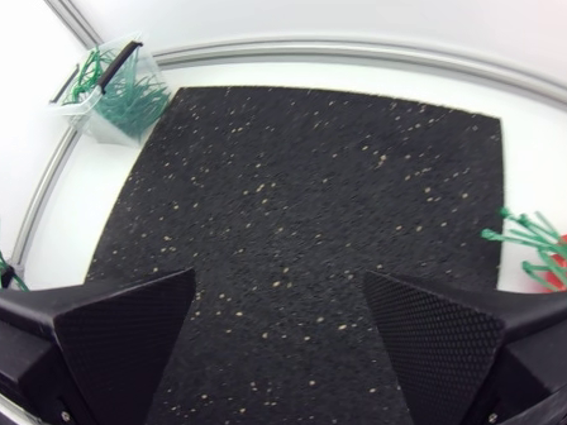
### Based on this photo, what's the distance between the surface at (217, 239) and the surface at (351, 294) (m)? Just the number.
0.186

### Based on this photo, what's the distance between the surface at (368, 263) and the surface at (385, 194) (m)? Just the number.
0.088

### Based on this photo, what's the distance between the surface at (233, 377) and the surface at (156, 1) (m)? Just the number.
0.716

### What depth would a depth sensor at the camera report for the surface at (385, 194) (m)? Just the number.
0.334

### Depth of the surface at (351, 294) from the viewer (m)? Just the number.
0.303

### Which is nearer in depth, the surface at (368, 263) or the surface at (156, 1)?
surface at (368, 263)

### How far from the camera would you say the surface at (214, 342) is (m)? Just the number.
0.324

